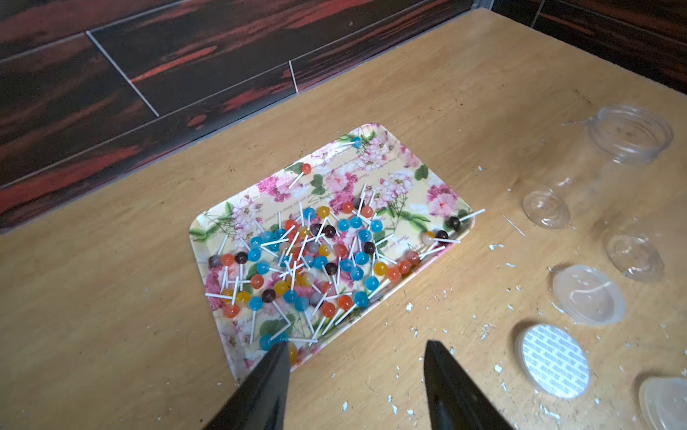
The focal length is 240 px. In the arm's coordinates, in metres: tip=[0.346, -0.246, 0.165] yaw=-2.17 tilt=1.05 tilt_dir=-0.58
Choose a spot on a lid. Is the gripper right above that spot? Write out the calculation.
Lid: at (552, 357)
Where the gripper would land: (359, 373)
Error right in the image ≈ 0.170 m
Error up in the image ≈ 0.010 m
Image right, in the arm's axes = (cos(yaw), sin(yaw)) = (cos(-2.17), sin(-2.17)) = (-0.564, -0.826)
Image up, in the arm's axes = (-sin(yaw), cos(yaw)) = (0.826, -0.564)
Move = error right × image right + error up × image up = 0.170 × (-0.564, -0.826) + 0.010 × (0.826, -0.564) = (-0.088, -0.146) m
New position = tip + move = (0.346, -0.246) + (-0.088, -0.146) = (0.258, -0.392) m
Distance to move = √((-0.088)² + (-0.146)²) = 0.170 m
Lined up (within 0.02 m)? 0.170 ≥ 0.02, so no
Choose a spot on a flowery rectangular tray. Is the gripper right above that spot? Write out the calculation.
Flowery rectangular tray: at (416, 202)
Where the gripper would land: (359, 373)
Error right in the image ≈ 0.075 m
Error up in the image ≈ 0.172 m
Image right, in the arm's axes = (cos(yaw), sin(yaw)) = (cos(-2.17), sin(-2.17)) = (-0.564, -0.826)
Image up, in the arm's axes = (-sin(yaw), cos(yaw)) = (0.826, -0.564)
Move = error right × image right + error up × image up = 0.075 × (-0.564, -0.826) + 0.172 × (0.826, -0.564) = (0.100, -0.159) m
New position = tip + move = (0.346, -0.246) + (0.100, -0.159) = (0.446, -0.405) m
Distance to move = √(0.100² + (-0.159)²) = 0.188 m
Lined up (within 0.02 m)? 0.188 ≥ 0.02, so no
